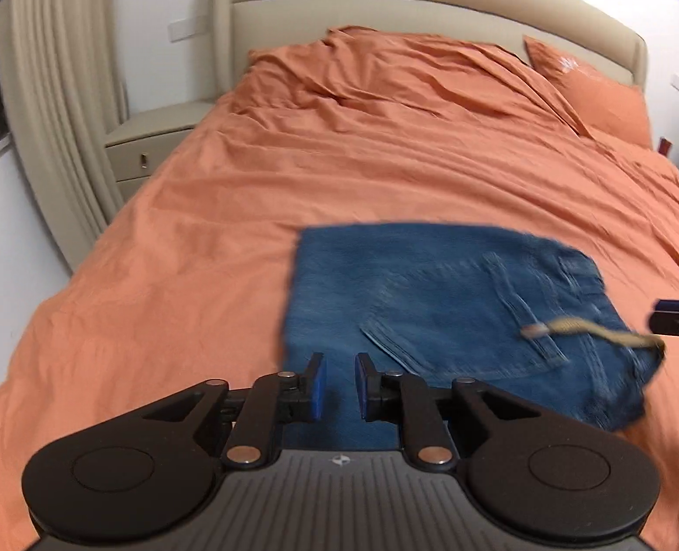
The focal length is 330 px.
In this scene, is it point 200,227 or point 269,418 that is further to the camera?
point 200,227

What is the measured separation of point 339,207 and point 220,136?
0.328 m

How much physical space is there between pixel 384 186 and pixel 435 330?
0.220m

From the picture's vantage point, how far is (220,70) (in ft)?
3.105

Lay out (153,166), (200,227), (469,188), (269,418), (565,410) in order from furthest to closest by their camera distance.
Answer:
(153,166) → (469,188) → (200,227) → (565,410) → (269,418)

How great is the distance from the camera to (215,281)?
0.926 feet

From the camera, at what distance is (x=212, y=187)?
0.401m

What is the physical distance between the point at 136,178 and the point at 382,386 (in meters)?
1.225

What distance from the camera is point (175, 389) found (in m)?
0.204

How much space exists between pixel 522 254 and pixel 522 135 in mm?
545

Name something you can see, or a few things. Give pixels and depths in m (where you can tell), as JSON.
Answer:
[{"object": "pillow", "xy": [600, 90]}, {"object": "folded pants", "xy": [448, 309], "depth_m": 0.249}, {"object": "orange bed", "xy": [339, 173], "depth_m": 0.412}]

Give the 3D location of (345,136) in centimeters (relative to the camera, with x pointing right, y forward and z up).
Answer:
(1.0, 50.7, 23.0)

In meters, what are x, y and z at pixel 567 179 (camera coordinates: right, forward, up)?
(0.452, 0.511, 0.194)

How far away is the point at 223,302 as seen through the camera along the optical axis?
266mm

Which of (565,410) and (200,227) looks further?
(200,227)

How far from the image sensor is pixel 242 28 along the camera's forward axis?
859 millimetres

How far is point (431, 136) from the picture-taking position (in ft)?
1.850

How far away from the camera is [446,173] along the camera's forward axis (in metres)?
0.411
